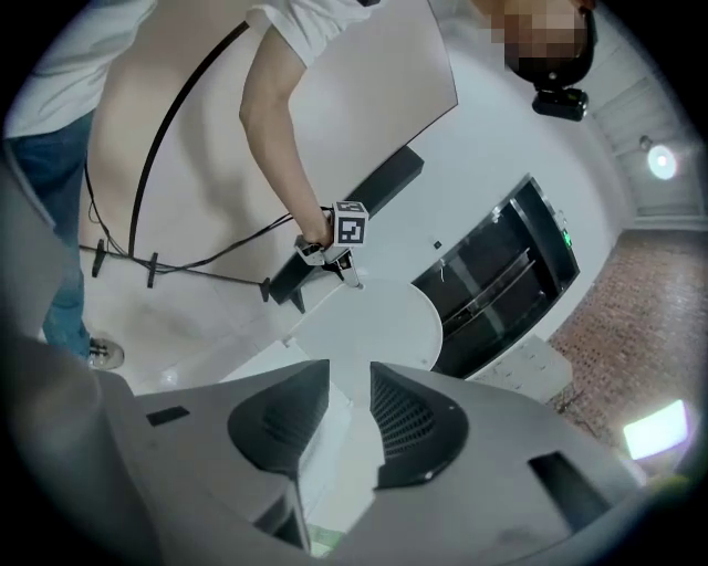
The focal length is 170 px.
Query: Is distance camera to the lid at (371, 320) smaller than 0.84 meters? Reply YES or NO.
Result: YES
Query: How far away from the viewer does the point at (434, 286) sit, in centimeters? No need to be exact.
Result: Its depth is about 228 centimeters.
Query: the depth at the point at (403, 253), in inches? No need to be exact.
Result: Maybe 87 inches.
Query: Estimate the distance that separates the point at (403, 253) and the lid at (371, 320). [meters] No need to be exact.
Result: They're about 1.93 meters apart.
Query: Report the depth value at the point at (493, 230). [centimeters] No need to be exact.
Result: Roughly 189 centimeters.
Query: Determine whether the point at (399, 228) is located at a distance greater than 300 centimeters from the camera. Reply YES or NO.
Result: NO
